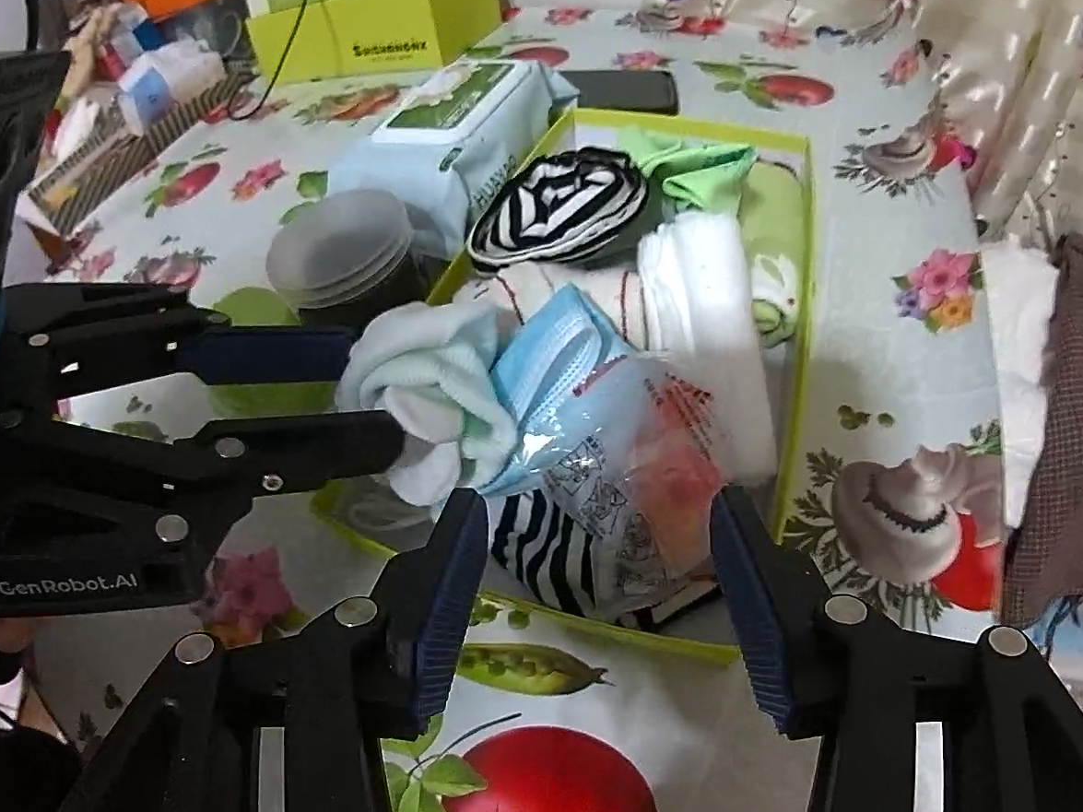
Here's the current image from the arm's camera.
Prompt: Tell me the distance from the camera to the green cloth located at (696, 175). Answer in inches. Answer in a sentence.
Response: The camera sees the green cloth located at (696, 175) at a depth of 8.1 inches.

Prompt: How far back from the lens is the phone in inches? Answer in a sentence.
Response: As far as I can tell, the phone is 15.9 inches from the camera.

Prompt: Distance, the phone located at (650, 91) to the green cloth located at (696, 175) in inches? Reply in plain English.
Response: Straight-line distance, the phone located at (650, 91) to the green cloth located at (696, 175): 9.4 inches.

